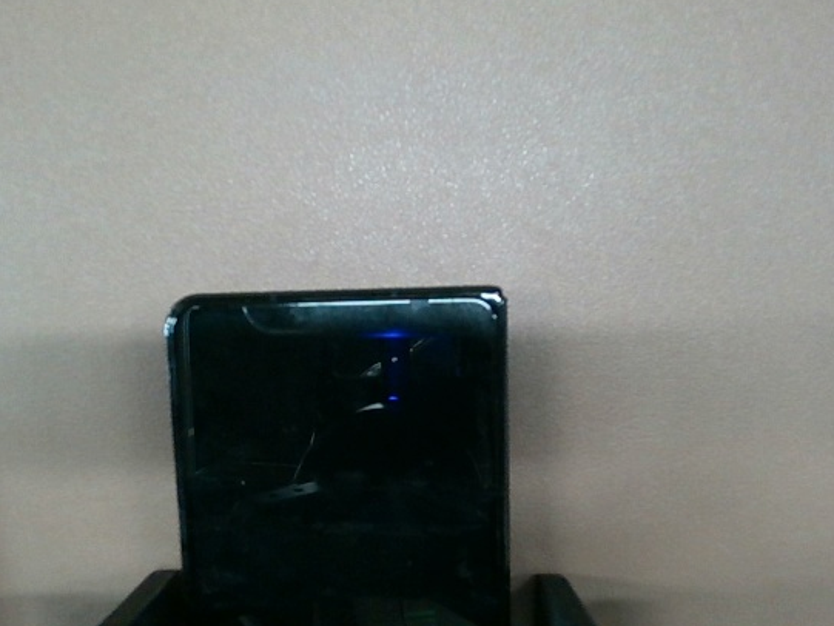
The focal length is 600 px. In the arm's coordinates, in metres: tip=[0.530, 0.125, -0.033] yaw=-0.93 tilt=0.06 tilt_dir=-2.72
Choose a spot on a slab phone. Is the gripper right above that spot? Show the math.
Slab phone: pixel (339, 477)
Going straight down, the gripper lands at: (360, 584)
Offset right in the image ≈ 0.000 m
Offset up in the image ≈ 0.045 m
Image right, in the arm's axes = (cos(yaw), sin(yaw)) = (cos(-0.93), sin(-0.93)) = (0.598, -0.802)
Image up, in the arm's axes = (-sin(yaw), cos(yaw)) = (0.802, 0.598)
Move = offset right × image right + offset up × image up = 0.000 × (0.598, -0.802) + 0.045 × (0.802, 0.598) = (0.036, 0.027) m
Target = tip + move = (0.530, 0.125) + (0.036, 0.027) = (0.566, 0.152) m
Length of the move = √(0.036² + 0.027²) = 0.045 m
Lined up (within 0.02 m)? 0.045 ≥ 0.02, so no
